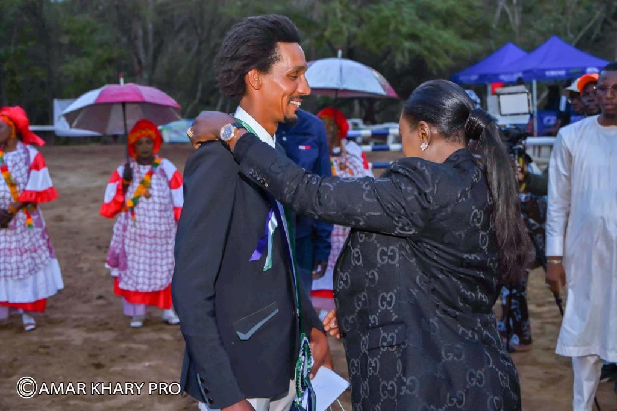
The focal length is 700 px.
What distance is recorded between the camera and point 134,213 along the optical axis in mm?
6930

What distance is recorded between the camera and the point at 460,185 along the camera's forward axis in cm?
227

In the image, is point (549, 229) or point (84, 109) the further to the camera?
point (84, 109)

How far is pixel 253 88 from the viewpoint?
2.48m

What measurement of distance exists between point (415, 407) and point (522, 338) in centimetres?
421

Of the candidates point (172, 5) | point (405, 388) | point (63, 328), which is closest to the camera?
point (405, 388)

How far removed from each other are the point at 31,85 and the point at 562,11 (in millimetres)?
22295

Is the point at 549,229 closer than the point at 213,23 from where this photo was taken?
Yes

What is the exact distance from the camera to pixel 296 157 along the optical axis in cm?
518

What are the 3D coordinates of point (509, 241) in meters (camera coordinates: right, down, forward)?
(0.67, 0.12, 2.34)

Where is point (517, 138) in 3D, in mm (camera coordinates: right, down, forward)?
(1629, -524, 5473)

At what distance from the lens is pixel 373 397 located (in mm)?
2291

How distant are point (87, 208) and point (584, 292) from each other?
1058 centimetres

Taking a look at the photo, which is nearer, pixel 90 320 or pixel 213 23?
pixel 90 320

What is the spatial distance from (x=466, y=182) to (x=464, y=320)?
1.48 ft

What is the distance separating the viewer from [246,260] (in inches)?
88.7

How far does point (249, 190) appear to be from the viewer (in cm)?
229

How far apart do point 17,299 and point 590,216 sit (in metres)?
5.31

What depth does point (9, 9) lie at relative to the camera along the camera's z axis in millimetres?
23250

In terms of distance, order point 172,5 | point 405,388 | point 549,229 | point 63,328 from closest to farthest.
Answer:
point 405,388, point 549,229, point 63,328, point 172,5

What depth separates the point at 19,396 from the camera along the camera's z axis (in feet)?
16.9

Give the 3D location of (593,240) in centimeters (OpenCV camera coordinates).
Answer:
(171, 21, 421)

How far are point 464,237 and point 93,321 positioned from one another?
18.6 feet
